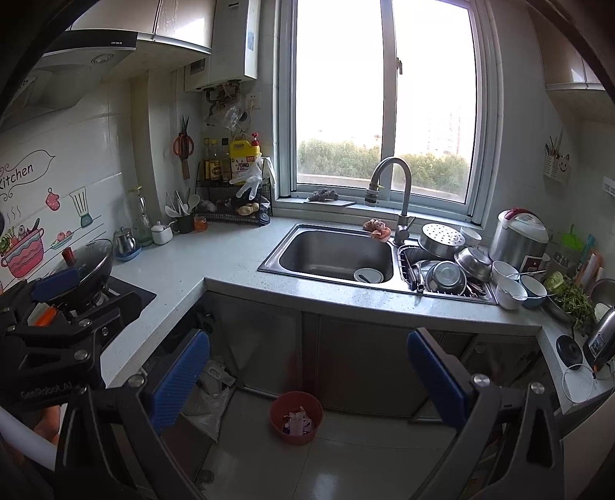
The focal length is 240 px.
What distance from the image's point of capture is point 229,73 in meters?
0.683

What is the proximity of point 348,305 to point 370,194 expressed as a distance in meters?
0.354

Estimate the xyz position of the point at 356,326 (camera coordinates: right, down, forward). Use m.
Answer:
(0.132, 0.186, 0.634)

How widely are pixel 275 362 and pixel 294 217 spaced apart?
0.662 metres

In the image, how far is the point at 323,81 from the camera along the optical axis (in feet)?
2.778

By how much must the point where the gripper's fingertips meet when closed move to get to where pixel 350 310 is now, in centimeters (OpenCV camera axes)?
(10.5, 9.4, 45.8)

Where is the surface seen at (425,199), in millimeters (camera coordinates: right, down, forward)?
(581, -303, 1037)

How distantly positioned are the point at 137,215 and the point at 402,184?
1231mm

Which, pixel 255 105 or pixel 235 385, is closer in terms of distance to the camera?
pixel 255 105

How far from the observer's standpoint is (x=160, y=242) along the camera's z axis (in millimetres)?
850

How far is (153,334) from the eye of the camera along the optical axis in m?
0.458

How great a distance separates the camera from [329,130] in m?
0.976

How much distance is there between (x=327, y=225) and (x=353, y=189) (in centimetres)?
22.8

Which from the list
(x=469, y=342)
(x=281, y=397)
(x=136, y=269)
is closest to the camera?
(x=469, y=342)

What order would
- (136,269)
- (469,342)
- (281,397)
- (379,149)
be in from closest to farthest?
(469,342)
(136,269)
(281,397)
(379,149)

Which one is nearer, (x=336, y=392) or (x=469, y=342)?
(x=469, y=342)

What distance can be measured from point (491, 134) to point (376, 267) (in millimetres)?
858

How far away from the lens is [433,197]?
103.1 centimetres

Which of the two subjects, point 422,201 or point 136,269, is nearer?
point 136,269

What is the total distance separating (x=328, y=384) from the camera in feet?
2.773

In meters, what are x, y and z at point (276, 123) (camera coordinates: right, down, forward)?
(-0.151, -0.622, 0.922)

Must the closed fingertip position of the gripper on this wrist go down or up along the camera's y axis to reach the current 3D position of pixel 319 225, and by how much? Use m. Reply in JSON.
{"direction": "up", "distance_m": 0.194}

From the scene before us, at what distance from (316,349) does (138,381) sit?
718mm

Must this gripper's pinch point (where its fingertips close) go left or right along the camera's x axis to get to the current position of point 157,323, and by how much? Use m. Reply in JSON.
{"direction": "left", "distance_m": 0.386}

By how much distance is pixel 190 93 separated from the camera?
780 millimetres

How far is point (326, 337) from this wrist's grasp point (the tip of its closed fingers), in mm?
596

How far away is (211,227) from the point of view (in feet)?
3.323
